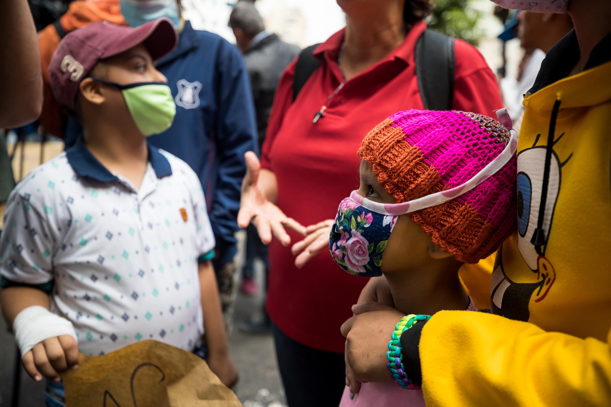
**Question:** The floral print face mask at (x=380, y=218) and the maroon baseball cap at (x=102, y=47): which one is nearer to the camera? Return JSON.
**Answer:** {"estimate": "floral print face mask"}

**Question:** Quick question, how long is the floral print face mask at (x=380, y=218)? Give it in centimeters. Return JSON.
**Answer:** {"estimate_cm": 24.3}

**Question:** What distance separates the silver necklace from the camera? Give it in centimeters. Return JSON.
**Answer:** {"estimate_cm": 93.7}

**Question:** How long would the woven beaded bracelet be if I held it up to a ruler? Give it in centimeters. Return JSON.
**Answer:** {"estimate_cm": 7.0}

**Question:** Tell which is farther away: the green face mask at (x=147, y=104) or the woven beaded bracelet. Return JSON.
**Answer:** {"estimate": "green face mask"}

